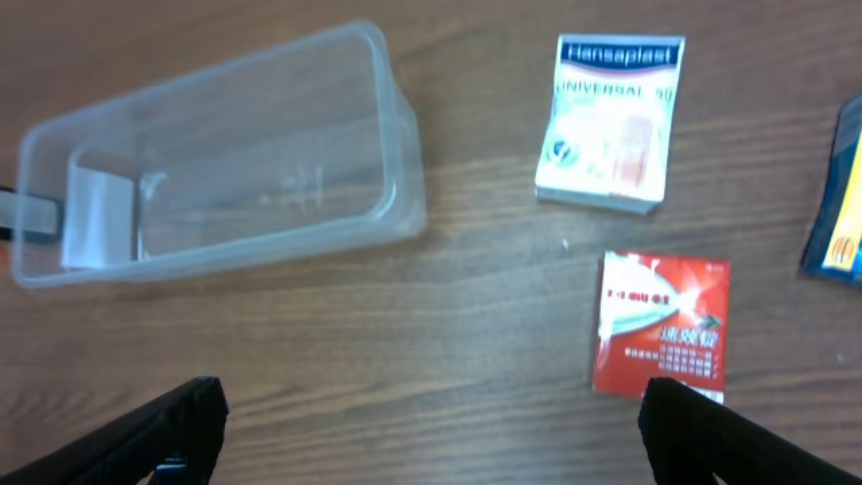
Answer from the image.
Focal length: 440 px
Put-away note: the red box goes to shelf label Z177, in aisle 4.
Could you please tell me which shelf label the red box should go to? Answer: Z177
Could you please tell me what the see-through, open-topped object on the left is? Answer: A clear plastic container
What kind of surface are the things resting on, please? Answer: A brown wood-grain surface
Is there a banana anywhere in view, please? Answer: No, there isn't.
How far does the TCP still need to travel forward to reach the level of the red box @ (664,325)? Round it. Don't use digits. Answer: fourteen centimetres
